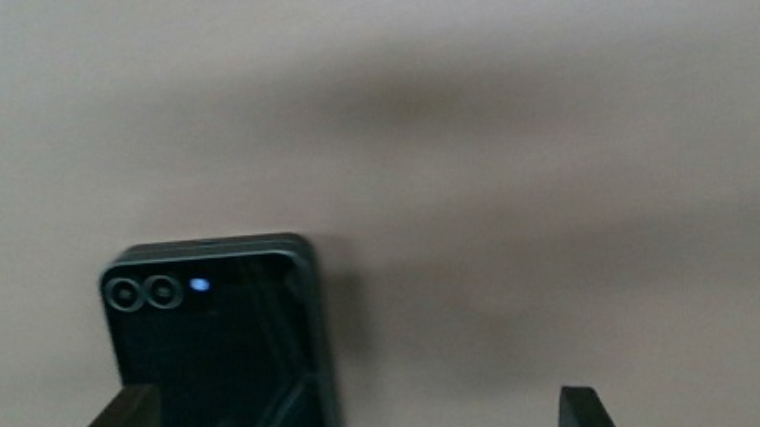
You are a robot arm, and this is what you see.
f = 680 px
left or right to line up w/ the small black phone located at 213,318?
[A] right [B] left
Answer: [B]
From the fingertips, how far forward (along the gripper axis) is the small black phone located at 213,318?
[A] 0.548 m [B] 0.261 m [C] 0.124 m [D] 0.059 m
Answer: [D]
